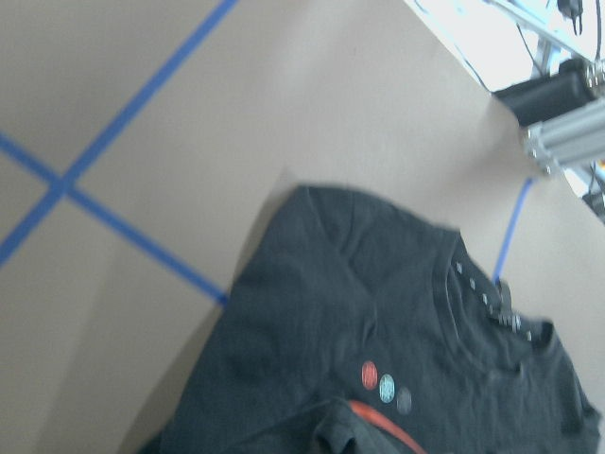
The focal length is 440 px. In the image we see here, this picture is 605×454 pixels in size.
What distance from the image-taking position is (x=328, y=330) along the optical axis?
36.6cm

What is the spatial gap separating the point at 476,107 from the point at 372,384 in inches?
14.22

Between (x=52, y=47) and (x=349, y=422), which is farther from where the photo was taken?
(x=52, y=47)

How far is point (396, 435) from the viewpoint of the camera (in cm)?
37.5

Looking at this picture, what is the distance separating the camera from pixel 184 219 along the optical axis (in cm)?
34.1

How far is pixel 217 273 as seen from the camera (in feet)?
1.136

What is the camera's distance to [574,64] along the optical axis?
0.522m

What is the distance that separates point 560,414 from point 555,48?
0.653m

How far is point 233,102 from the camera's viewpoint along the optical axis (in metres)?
0.380

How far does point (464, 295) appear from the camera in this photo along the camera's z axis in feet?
1.517

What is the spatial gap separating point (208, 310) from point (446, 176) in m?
0.306

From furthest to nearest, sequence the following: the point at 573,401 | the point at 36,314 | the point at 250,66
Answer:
the point at 573,401 > the point at 250,66 > the point at 36,314

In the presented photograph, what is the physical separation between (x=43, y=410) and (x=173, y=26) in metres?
0.303

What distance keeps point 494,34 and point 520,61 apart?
71mm

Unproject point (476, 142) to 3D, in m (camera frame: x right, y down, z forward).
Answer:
(0.209, -0.105, 0.529)

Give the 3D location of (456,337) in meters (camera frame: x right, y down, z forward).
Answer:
(0.153, 0.107, 0.438)

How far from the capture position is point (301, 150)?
40.7 cm

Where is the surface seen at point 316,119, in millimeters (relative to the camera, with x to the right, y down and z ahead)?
(13, -105, 421)

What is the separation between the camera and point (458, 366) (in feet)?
1.411

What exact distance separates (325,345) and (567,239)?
410 millimetres

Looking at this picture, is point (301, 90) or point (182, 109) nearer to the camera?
point (182, 109)

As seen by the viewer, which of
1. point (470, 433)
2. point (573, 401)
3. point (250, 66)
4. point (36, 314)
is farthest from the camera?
point (573, 401)

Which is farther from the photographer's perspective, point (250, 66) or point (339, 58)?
point (339, 58)
